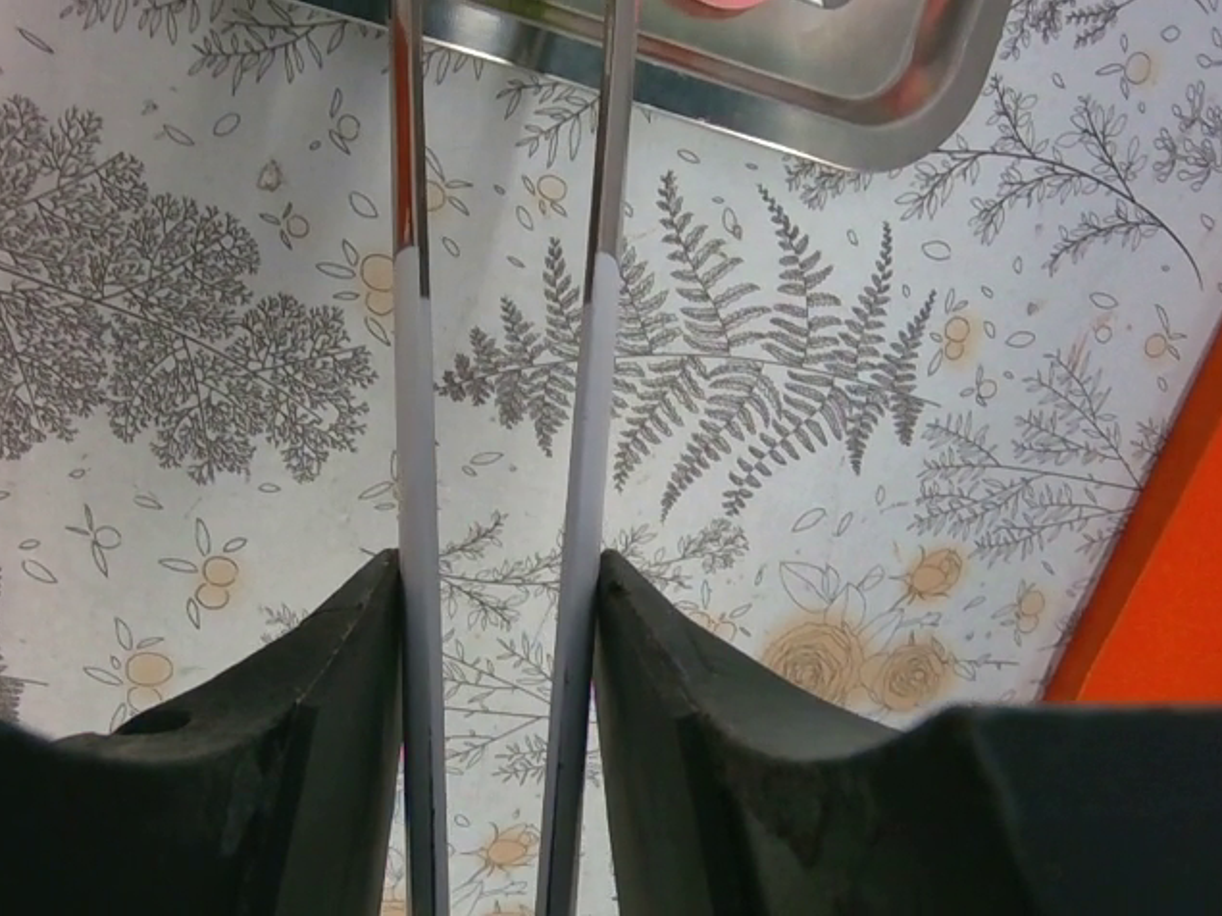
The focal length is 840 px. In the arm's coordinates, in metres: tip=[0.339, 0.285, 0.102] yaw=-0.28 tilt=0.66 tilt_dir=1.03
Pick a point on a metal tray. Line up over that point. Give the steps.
Metal tray: at (845, 83)
Where the gripper would land: (440, 449)
Gap right in the picture ≈ 0.119 m
Gap up in the picture ≈ 0.102 m
Picture right, in the arm's axes = (cos(yaw), sin(yaw)) = (cos(-0.28), sin(-0.28)) = (0.961, -0.276)
Picture up, in the arm's axes = (-sin(yaw), cos(yaw)) = (0.276, 0.961)
Move = gap right * picture right + gap up * picture up = 0.119 * (0.961, -0.276) + 0.102 * (0.276, 0.961) = (0.143, 0.065) m
Target = tip + move = (0.339, 0.285) + (0.143, 0.065) = (0.482, 0.350) m
Length of the move = sqrt(0.143^2 + 0.065^2) = 0.157 m
Lined up before moving (within 0.02 m)? 0.157 >= 0.02, so no
